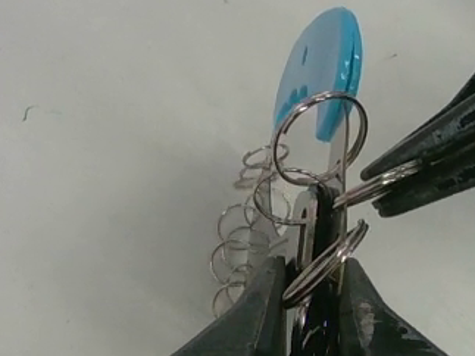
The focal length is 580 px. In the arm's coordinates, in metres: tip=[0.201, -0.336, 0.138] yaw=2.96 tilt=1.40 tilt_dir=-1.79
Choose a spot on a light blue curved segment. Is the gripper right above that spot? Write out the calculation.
Light blue curved segment: pixel (327, 56)
Spot straight below the gripper: (311, 270)
Offset right in the image ≈ -0.001 m
Offset up in the image ≈ 0.051 m
Image right, in the arm's axes = (cos(yaw), sin(yaw)) = (cos(2.96), sin(2.96)) = (-0.984, 0.181)
Image up, in the arm's axes = (-sin(yaw), cos(yaw)) = (-0.181, -0.984)
Move = offset right × image right + offset up × image up = -0.001 × (-0.984, 0.181) + 0.051 × (-0.181, -0.984) = (-0.008, -0.050) m
Target = tip + move = (0.201, -0.336) + (-0.008, -0.050) = (0.193, -0.386) m
Length of the move = √((-0.008)² + (-0.050)²) = 0.051 m
Lined up (within 0.02 m)? 0.051 ≥ 0.02, so no
